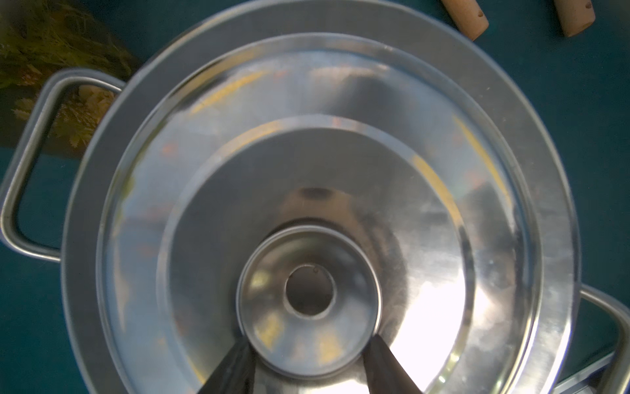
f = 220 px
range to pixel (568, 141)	270 mm
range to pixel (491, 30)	268 mm
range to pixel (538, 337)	115 mm
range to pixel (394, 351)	110 mm
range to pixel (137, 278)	116 mm
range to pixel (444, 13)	269 mm
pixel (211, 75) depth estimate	104 mm
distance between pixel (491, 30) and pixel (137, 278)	419 mm
